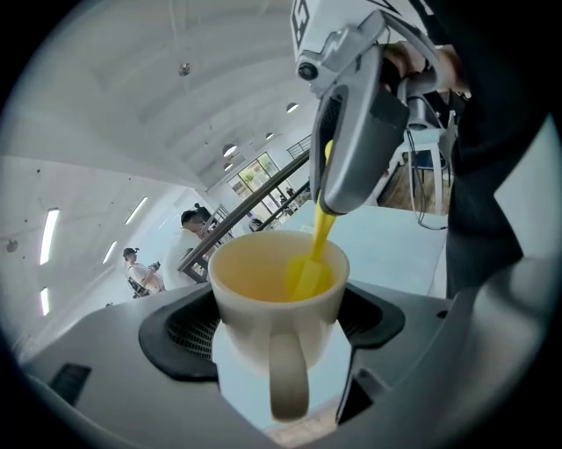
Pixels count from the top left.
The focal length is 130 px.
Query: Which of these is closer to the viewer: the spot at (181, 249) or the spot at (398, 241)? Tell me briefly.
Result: The spot at (398, 241), by the look of it.
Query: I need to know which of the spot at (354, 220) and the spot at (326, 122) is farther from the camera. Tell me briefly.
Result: The spot at (354, 220).
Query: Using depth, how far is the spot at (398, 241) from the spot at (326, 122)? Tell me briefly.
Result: Straight line: 420 millimeters.
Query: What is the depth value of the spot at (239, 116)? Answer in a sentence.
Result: The camera is 4063 millimeters from the spot at (239, 116).
